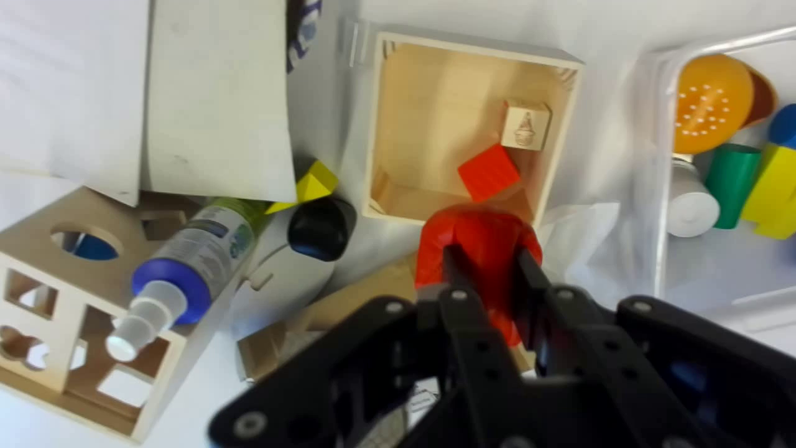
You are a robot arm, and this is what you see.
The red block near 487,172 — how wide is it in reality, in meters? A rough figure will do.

0.04

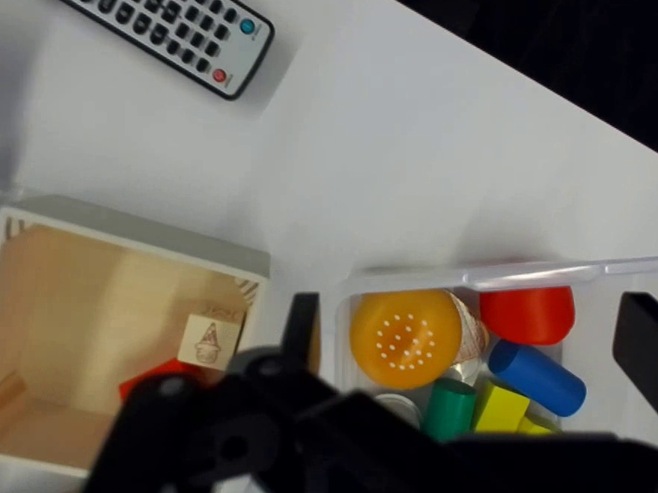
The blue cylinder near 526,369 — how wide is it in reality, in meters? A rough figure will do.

0.03

